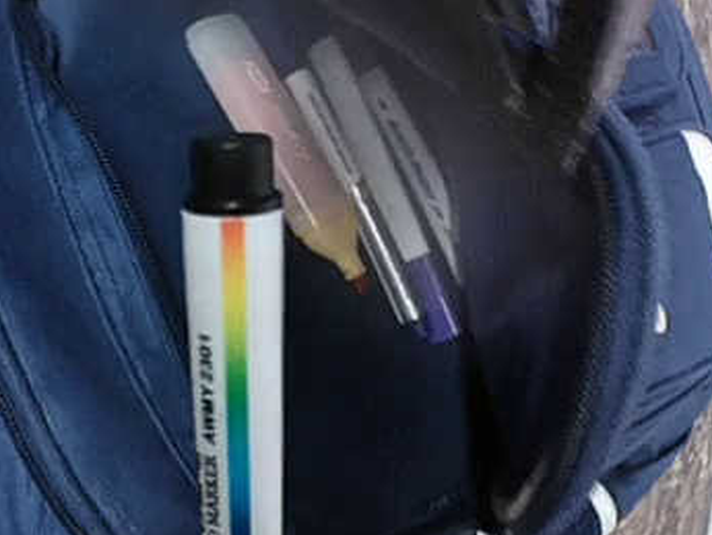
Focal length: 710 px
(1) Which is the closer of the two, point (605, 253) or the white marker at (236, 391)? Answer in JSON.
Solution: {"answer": "white marker at (236, 391)"}
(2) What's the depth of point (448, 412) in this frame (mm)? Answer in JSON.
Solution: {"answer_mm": 233}
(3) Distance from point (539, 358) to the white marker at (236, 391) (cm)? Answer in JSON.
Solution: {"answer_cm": 9.9}
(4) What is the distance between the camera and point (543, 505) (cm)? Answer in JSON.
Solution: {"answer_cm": 13.6}
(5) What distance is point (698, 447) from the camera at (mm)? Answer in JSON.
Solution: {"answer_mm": 545}
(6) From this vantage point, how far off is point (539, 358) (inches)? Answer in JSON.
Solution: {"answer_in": 6.2}
